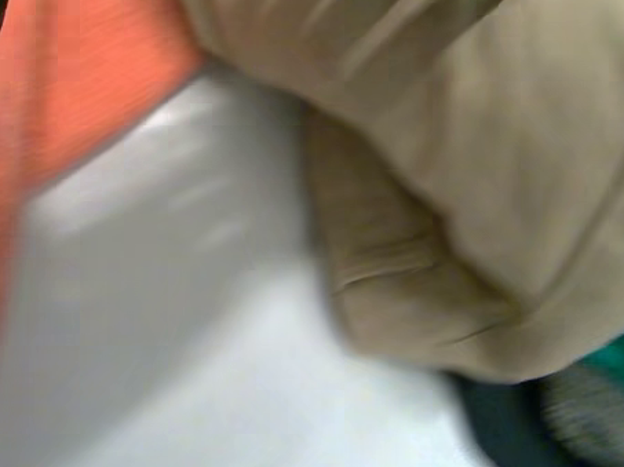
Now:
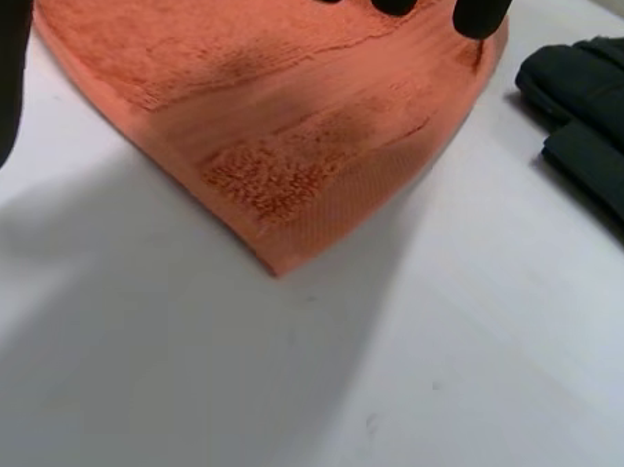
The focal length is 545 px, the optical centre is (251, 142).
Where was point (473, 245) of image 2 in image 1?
[325, 376]
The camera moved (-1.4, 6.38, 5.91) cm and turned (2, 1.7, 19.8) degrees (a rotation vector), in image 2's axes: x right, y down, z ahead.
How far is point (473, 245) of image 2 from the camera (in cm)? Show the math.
In image 1: (325, 376)
Lens distortion: small
Without the rotation = (325, 376) rotated by (-2, -1.7, -19.8) degrees = (389, 360)
Shift in y = 360 − 245 = 115 px
Pixels from centre = 360 − 142 = 218 px
Depth = (focal length × move down − pixels from centre × move ahead) / shift = (545 × 6.38 − 218 × 5.91) / 115 = (3477.1 − 1288.38) / 115 = 2188.72 / 115 = 19.0 cm
